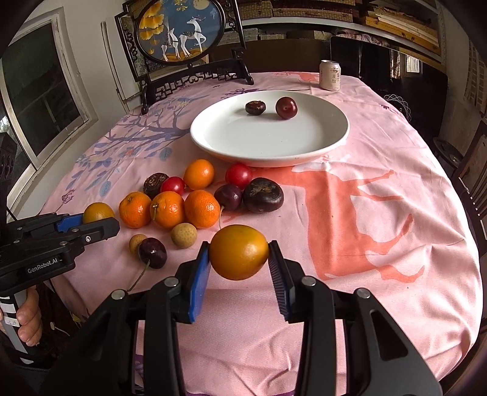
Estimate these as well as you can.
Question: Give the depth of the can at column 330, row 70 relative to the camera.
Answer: 38.5 centimeters

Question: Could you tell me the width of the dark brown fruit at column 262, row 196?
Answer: 4.1 centimeters

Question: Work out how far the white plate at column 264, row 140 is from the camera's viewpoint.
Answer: 27.0 centimeters

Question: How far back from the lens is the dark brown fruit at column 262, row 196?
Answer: 18.0 centimeters

